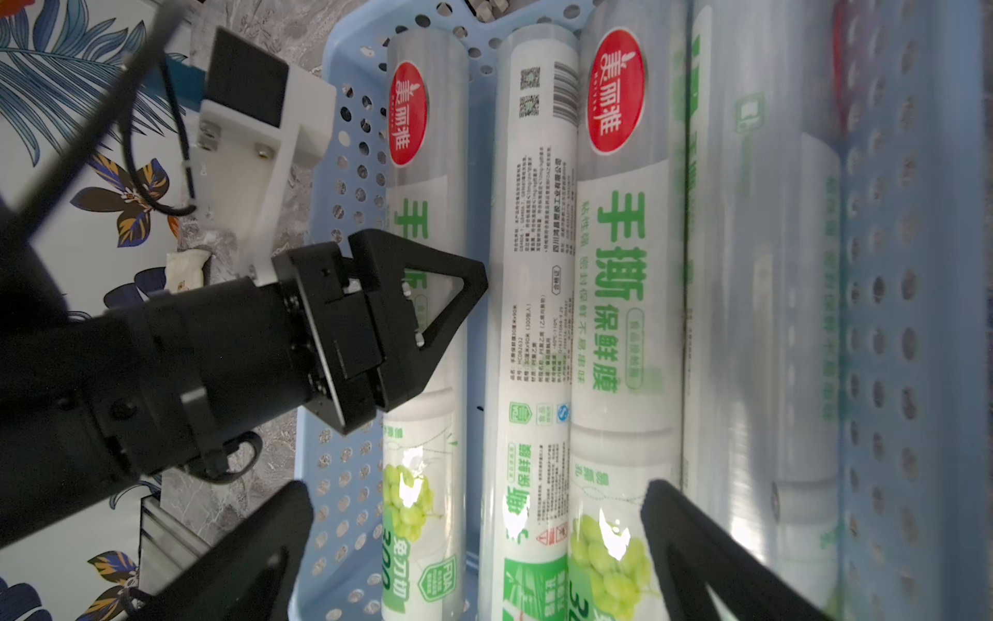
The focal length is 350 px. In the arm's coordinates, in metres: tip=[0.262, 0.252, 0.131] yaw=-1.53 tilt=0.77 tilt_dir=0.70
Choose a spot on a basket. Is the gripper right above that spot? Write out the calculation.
Basket: at (348, 478)
Going straight down, the gripper lands at: (572, 441)
Error right in the picture ≈ -0.150 m
Error up in the picture ≈ -0.039 m
Picture right, in the arm's axes = (cos(yaw), sin(yaw)) = (cos(-1.53), sin(-1.53)) = (0.041, -0.999)
Picture up, in the arm's axes = (-sin(yaw), cos(yaw)) = (0.999, 0.041)
Move = error right * picture right + error up * picture up = -0.150 * (0.041, -0.999) + (-0.039) * (0.999, 0.041) = (-0.045, 0.148) m
Goal = tip + move = (0.262, 0.252) + (-0.045, 0.148) = (0.217, 0.400) m
Length of the move = sqrt((-0.045)^2 + 0.148^2) = 0.155 m
Lined up (within 0.02 m)? 0.155 >= 0.02, so no
